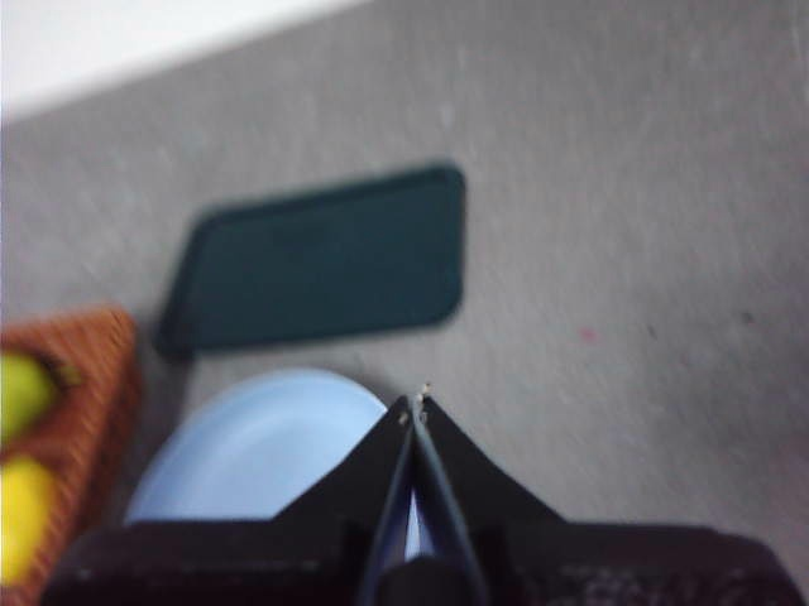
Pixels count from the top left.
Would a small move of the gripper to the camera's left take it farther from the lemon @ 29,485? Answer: no
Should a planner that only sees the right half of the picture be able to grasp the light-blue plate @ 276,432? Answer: no
